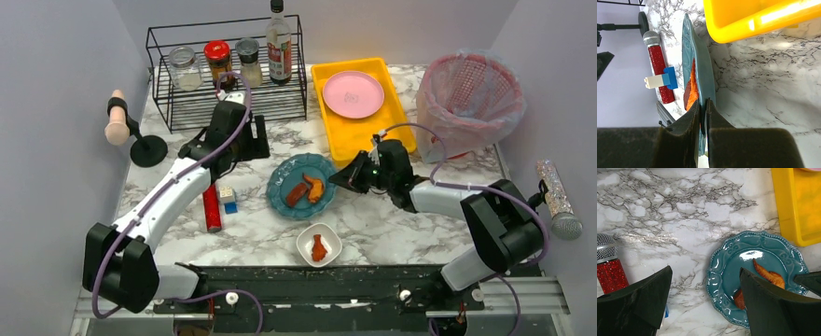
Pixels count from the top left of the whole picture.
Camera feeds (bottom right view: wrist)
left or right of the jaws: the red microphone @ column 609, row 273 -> left
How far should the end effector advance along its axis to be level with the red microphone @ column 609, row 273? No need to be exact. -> approximately 0.04 meters
